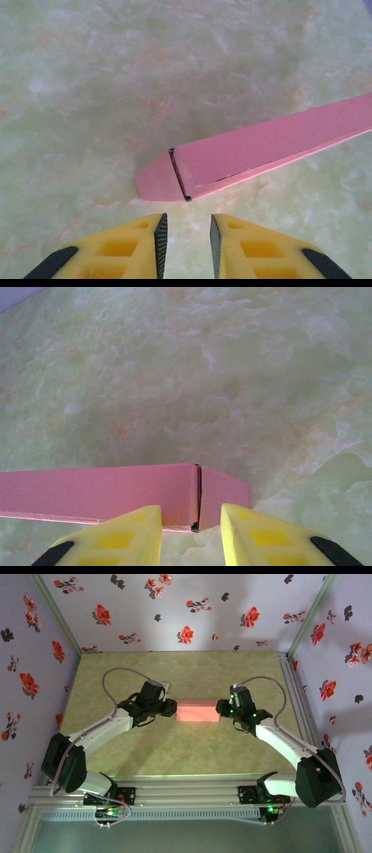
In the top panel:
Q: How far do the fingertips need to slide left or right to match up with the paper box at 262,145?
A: 42 mm to the right
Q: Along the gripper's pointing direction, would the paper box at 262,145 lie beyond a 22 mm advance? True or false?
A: true
